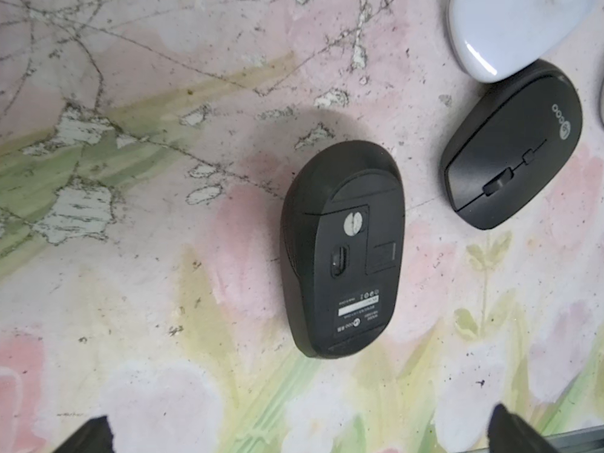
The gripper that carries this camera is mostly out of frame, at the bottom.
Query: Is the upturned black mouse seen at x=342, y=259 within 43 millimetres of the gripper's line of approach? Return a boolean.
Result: true
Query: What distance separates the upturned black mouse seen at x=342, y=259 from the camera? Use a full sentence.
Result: The upturned black mouse seen at x=342, y=259 sits 175 millimetres from the camera.
